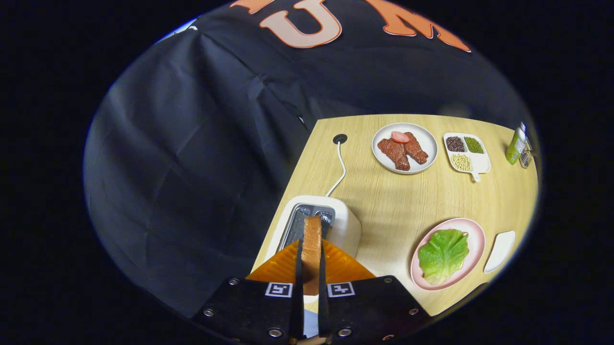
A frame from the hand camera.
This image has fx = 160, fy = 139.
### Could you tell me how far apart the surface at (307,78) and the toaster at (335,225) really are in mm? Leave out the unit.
796

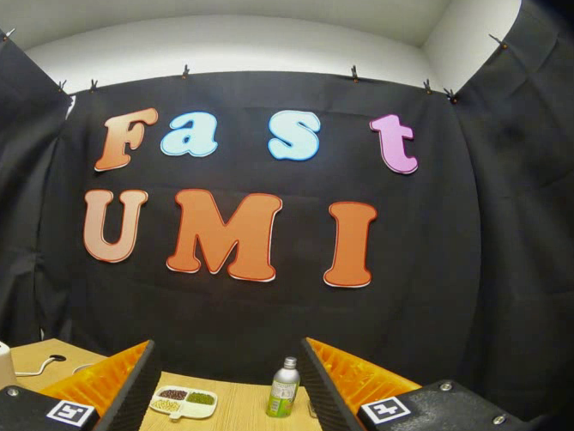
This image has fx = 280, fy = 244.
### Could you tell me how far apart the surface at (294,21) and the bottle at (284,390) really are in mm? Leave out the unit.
2470

